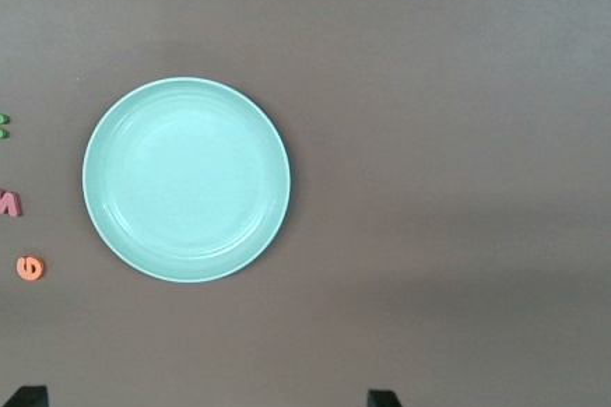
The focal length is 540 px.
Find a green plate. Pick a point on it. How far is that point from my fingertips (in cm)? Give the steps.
Where the fingertips would meet: pixel (212, 402), depth ≈ 16.4 cm
Green plate: pixel (188, 178), depth ≈ 53.4 cm
Forward = object depth - fingertip depth = 53.4 - 16.4 = 37.0 cm
Right of the fingertips ≈ -4.8 cm
Down from the fingertips ≈ -8.6 cm
Total distance = sqrt(forward^2 + right^2 + down^2) = sqrt(37.0^2 + (-4.8)^2 + (-8.6)^2) = 38.3 cm
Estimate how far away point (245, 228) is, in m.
0.540
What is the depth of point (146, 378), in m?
0.586
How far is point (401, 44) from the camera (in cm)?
51.0
